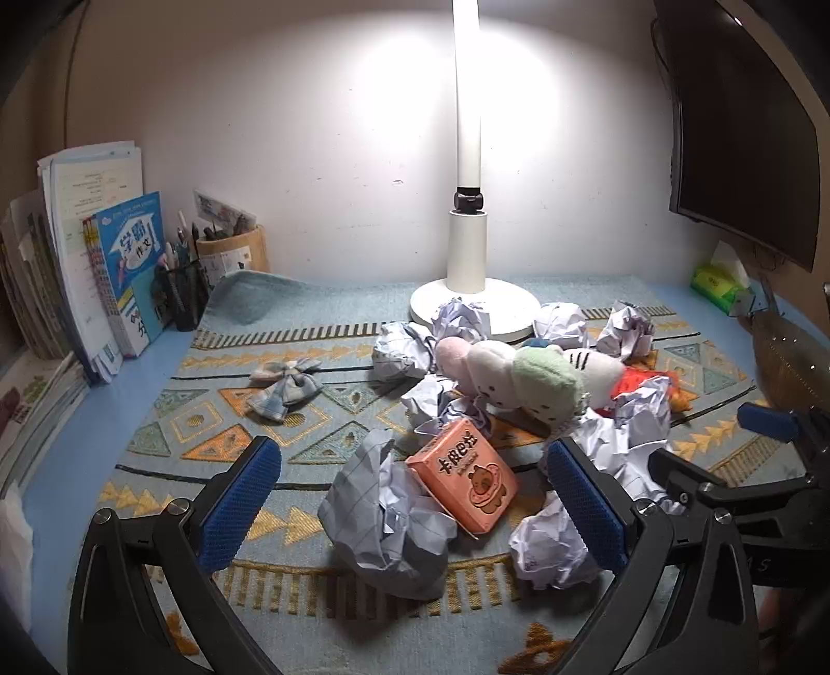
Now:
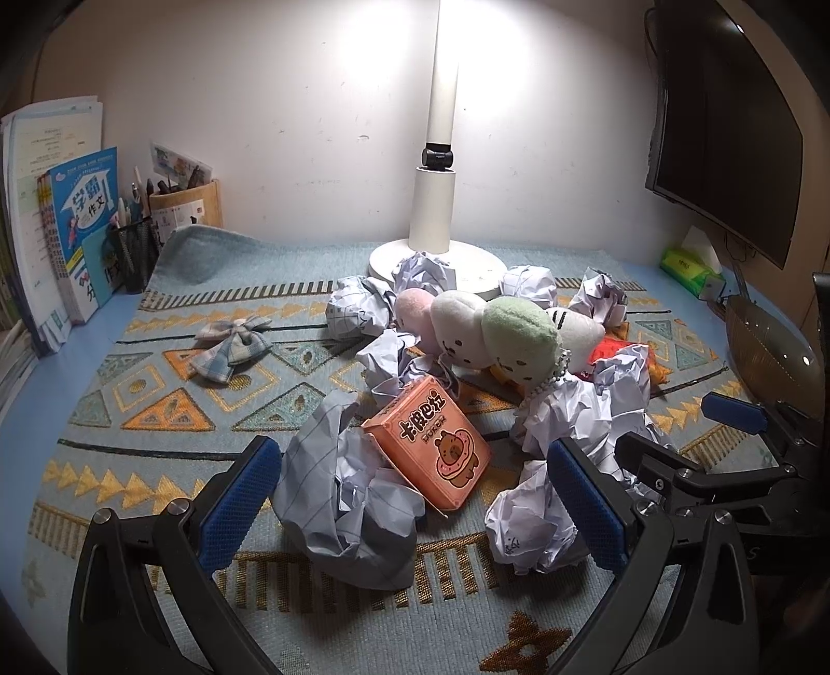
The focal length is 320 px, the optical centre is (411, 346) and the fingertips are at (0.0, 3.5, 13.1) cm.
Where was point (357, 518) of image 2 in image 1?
[399, 539]
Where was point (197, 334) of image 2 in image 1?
[252, 374]
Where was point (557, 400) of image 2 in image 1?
[579, 437]
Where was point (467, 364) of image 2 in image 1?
[500, 405]
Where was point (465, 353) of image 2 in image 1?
[497, 396]
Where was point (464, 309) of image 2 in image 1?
[496, 359]
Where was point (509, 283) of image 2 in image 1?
[541, 321]
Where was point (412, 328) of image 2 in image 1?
[451, 373]
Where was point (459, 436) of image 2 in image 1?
[489, 469]
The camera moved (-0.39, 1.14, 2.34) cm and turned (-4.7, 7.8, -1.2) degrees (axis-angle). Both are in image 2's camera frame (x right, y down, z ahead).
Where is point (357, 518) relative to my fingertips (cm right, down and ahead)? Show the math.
Same point in image 1: (399, 539)
Lens distortion: too large to triangulate
Depth by eye ~ 9.3 cm
Right of the camera ~ -1.8 cm
Down from the camera ~ 5.6 cm
From the fingertips = (right, down, depth) - fingertips = (-1.8, 5.6, 9.3) - (0.0, 3.5, 13.1) = (-1.8, 2.1, -3.8) cm
Is that point where the fingertips would close? maybe
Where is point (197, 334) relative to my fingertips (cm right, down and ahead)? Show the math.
Same point in image 1: (252, 374)
Lens distortion: too large to triangulate
Depth by eye ~ 22.3 cm
Right of the camera ~ -17.8 cm
Down from the camera ~ -1.0 cm
From the fingertips = (right, down, depth) - fingertips = (-17.8, -1.0, 22.3) - (0.0, 3.5, 13.1) = (-17.8, -4.5, 9.2) cm
Is that point where the fingertips would close? no
